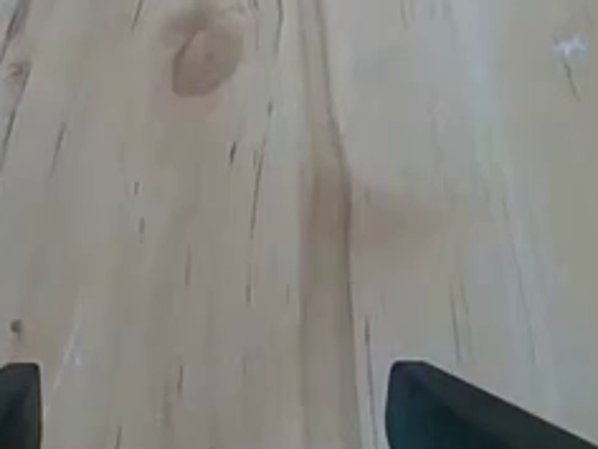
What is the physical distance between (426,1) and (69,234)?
0.107 metres

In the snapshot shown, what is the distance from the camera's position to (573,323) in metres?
0.156

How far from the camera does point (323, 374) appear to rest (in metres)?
0.151

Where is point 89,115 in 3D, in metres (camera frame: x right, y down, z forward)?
(-0.051, -0.027, 0.197)

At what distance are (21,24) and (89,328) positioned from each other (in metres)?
0.106

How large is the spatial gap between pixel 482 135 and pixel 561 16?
4.3cm

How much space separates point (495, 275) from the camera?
0.163 m

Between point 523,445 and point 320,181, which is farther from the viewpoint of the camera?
point 320,181

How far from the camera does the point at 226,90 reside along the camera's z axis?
0.655 ft

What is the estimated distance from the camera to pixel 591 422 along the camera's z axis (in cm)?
14.4

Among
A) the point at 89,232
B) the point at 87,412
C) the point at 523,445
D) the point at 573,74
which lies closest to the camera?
the point at 523,445

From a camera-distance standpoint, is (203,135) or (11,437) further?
(203,135)

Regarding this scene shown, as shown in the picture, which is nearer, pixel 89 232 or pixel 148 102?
pixel 89 232

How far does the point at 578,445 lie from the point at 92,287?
0.106m

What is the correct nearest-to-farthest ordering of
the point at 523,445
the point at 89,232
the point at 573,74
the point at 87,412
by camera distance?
the point at 523,445 → the point at 87,412 → the point at 89,232 → the point at 573,74

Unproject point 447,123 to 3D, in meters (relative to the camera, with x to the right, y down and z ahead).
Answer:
(0.031, -0.022, 0.188)

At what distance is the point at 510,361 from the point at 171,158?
8.4 cm

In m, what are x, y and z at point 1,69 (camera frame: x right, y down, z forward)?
(-0.079, -0.041, 0.210)

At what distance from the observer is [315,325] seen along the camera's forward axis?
15.8 centimetres

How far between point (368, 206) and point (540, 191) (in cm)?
3.4

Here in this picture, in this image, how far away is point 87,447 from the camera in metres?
0.143

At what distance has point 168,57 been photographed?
8.22 inches

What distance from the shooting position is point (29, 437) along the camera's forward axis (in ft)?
0.305
